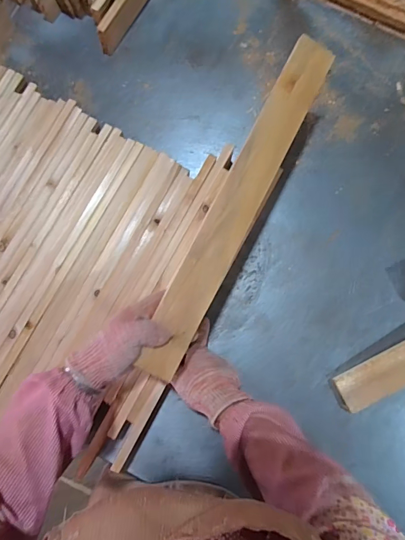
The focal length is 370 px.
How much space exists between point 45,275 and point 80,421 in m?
0.25

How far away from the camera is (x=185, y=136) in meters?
0.67

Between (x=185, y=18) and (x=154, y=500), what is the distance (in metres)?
0.77

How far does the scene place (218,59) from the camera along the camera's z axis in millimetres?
689

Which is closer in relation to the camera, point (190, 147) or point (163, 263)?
point (163, 263)

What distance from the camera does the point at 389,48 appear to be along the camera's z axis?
0.70m

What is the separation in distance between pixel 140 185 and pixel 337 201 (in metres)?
0.35

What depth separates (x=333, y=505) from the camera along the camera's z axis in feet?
1.23

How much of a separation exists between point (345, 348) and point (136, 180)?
444mm

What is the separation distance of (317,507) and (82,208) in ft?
1.68

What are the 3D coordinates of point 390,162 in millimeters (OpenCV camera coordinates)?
(338, -193, 669)

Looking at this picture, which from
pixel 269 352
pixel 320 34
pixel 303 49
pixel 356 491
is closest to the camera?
pixel 356 491

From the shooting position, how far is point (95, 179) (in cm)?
60.8

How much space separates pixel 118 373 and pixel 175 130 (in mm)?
433

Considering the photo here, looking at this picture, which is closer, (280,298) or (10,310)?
(10,310)

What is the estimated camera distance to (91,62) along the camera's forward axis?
0.68m

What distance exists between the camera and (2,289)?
1.891ft

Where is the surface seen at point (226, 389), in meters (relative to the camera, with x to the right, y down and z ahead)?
(0.033, 0.165, 0.515)

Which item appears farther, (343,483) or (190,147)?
(190,147)

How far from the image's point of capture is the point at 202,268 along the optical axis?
0.50 metres

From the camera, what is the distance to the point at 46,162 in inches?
23.99

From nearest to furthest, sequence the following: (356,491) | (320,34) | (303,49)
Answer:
(356,491)
(303,49)
(320,34)

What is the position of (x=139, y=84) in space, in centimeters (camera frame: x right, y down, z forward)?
(-11.5, -33.7, 67.7)
